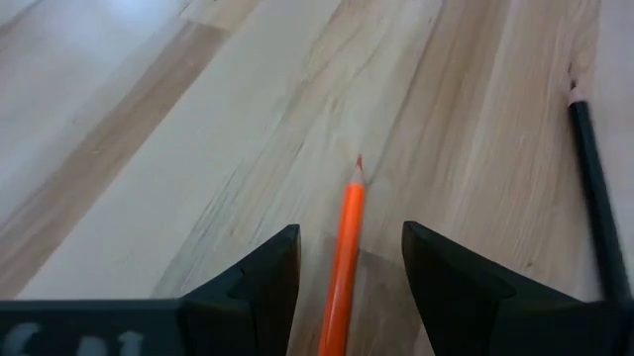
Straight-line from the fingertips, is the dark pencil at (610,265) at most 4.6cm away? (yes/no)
no

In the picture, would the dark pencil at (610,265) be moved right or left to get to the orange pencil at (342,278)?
left

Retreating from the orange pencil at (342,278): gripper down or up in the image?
up

